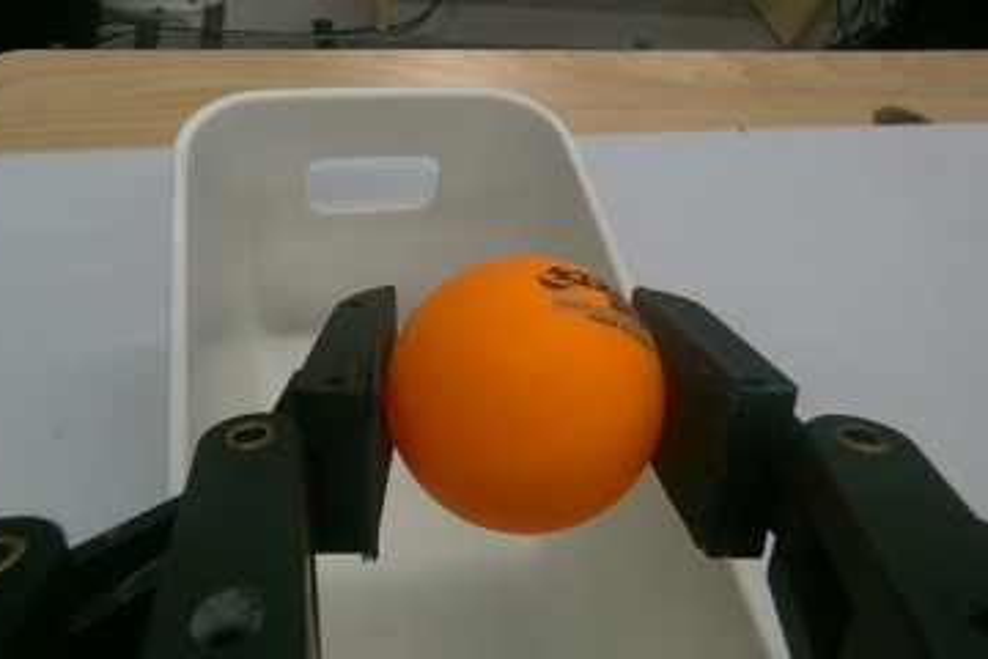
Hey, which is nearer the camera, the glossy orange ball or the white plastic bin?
The glossy orange ball
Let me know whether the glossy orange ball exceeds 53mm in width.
No
